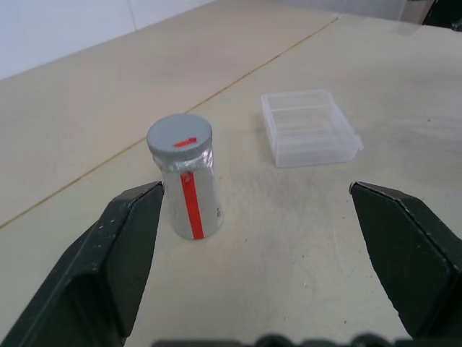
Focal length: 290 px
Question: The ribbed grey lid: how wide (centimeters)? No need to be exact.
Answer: About 5 cm across.

